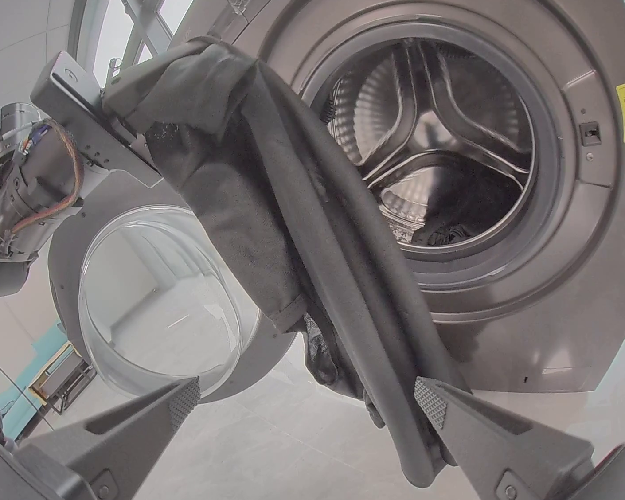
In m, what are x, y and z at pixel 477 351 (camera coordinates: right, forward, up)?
(0.268, 0.306, -0.160)

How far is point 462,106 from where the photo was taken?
36.6cm

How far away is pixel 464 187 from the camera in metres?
0.462

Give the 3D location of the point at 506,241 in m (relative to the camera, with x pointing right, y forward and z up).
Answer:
(0.241, 0.238, 0.013)

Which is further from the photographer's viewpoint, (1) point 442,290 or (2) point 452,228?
(2) point 452,228

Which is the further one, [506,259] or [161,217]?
[161,217]

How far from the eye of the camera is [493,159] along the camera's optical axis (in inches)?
15.32

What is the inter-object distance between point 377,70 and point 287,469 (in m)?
0.899

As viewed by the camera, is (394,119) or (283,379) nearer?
(394,119)

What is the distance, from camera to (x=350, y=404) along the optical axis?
48.2cm

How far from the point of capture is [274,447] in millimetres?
443

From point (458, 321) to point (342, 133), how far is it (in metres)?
0.495

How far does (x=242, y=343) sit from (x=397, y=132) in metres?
0.520

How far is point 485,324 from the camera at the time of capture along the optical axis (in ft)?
0.907

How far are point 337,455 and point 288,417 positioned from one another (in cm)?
18.1

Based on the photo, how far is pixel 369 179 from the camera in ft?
1.900

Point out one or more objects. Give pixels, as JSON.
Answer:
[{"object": "black garment", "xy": [273, 190]}]

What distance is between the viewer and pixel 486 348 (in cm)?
29.1
